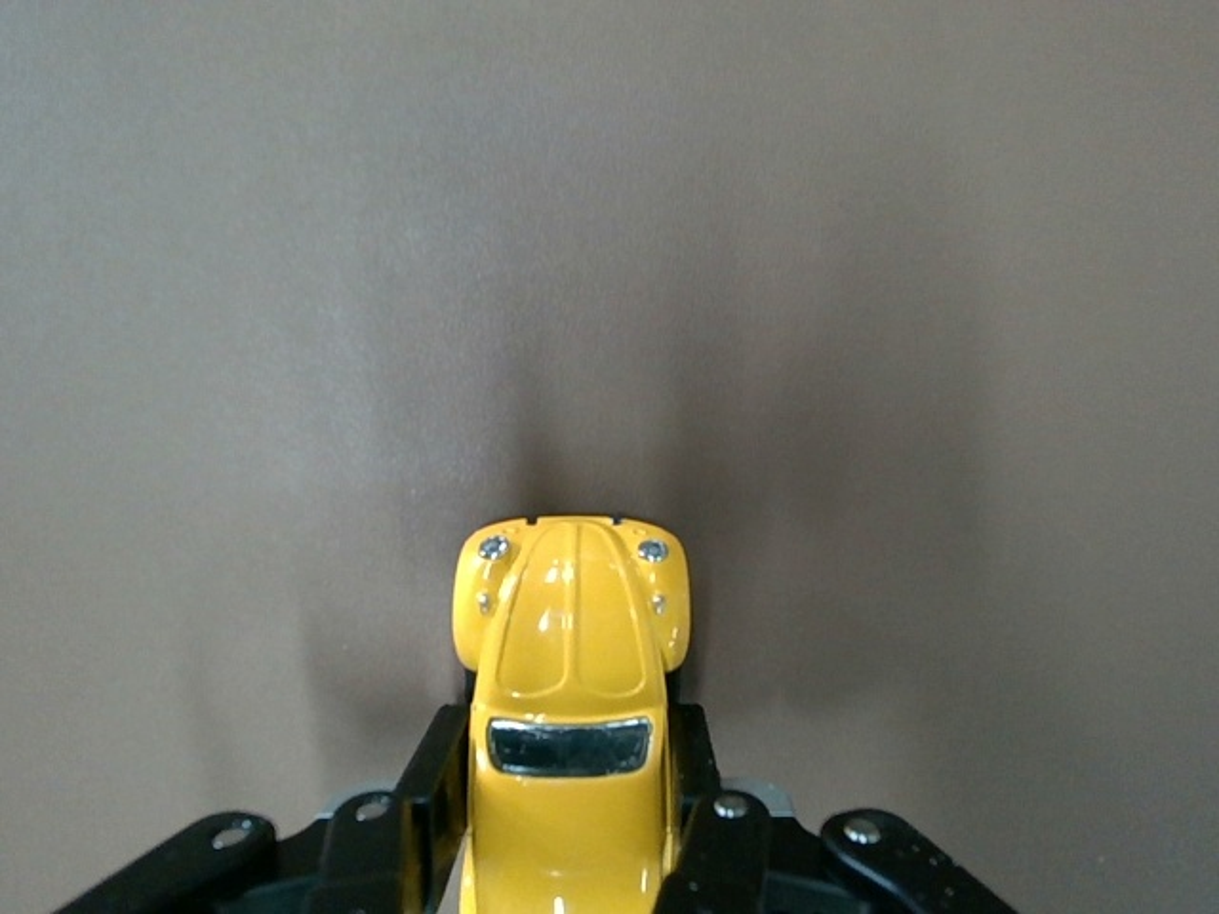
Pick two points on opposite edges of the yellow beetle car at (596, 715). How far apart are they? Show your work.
Actual size ≈ 3.6 cm
Edge pixels: (471, 715), (665, 715)
Size in the image = 665 - 471 = 194 px
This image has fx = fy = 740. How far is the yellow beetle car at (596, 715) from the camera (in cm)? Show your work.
Depth = focal length · actual size / size in the image = 740 · 3.6 / 194 = 13.7 cm
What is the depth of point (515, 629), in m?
0.140
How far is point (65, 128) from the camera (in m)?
0.148
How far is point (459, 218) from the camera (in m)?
0.154
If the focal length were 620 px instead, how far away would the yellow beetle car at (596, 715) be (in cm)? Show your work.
Depth = focal length · actual size / size in the image = 620 · 3.6 / 194 = 11.5 cm
